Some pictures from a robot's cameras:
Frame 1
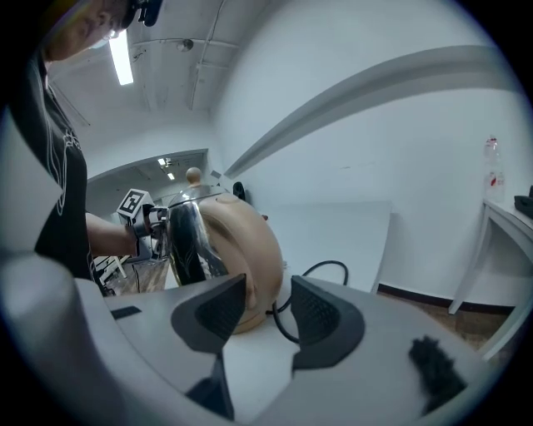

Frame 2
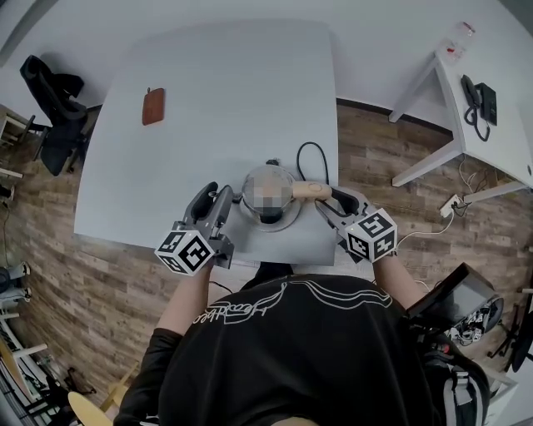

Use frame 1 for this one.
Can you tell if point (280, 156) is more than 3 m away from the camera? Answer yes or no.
No
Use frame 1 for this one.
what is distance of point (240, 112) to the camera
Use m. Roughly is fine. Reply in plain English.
I'd estimate 1.35 m.
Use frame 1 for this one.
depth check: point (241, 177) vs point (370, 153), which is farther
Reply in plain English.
Point (241, 177) is more distant.
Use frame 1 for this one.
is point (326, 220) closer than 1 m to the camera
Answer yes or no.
Yes
